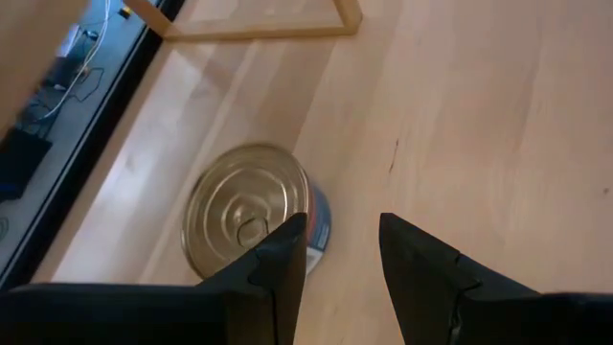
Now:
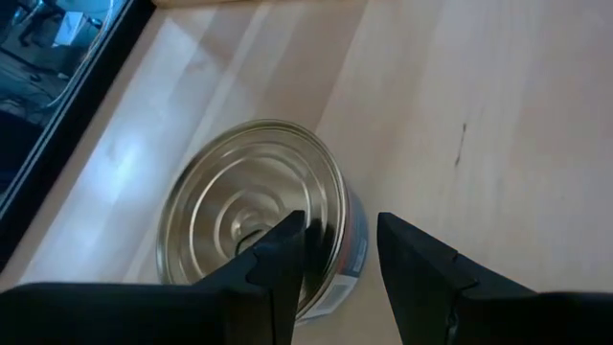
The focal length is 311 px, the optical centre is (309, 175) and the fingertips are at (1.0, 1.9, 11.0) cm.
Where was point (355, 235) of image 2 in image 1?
[317, 220]
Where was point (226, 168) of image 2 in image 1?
[228, 176]
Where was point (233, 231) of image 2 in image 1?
[234, 219]
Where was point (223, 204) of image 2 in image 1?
[227, 203]
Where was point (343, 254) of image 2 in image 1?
[309, 233]
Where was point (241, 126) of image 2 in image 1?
[239, 146]
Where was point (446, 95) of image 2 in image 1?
[387, 118]
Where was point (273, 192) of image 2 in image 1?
[262, 192]
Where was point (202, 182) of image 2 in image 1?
[211, 187]
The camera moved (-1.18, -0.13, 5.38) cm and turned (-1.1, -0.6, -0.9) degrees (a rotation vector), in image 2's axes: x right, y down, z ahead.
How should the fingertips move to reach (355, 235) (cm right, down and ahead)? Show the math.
Same point in image 1: (317, 220)
Lens distortion: small
Without the rotation = (317, 220) rotated by (1.1, 0.6, 0.9) degrees = (320, 214)
Parallax in x = 320 - 355 = -35 px
Pixels from centre = 320 - 309 = 11 px
Depth = (focal length × move right - pixels from centre × move ahead) / parallax = (311 × (-1.18) - 11 × 5.38) / (-35) = (-366.98 - 59.18) / (-35) = -426.16 / (-35) = 12.2 cm
Right of the camera = (x - centre x) × depth / focal length = (355 - 309) × 12.2 / 311 = 1.8 cm
Down from the camera = (y - centre y) × depth / focal length = (235 - 175) × 12.2 / 311 = 2.4 cm
From the fingertips = (right, down, depth) - fingertips = (1.8, 2.4, 12.2) - (1.0, 1.9, 11.0) = (0.8, 0.5, 1.2) cm
Would closing now pinch that exact spot? maybe
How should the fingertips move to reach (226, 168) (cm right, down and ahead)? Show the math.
Same point in image 1: (228, 176)
Lens distortion: small
Without the rotation = (228, 176) rotated by (1.1, 0.6, 0.9) degrees = (231, 169)
Parallax in x = 231 - 226 = 5 px, too small to triangulate
Estimated depth ≈ 12.7 cm
Right of the camera = (x - centre x) × depth / focal length = (226 - 309) × 12.7 / 311 = -3.4 cm
Down from the camera = (y - centre y) × depth / focal length = (168 - 175) × 12.7 / 311 = -0.3 cm
From the fingertips = (right, down, depth) - fingertips = (-3.4, -0.3, 12.7) - (1.0, 1.9, 11.0) = (-4.4, -2.2, 1.7) cm
Would closing now pinch that exact spot? no
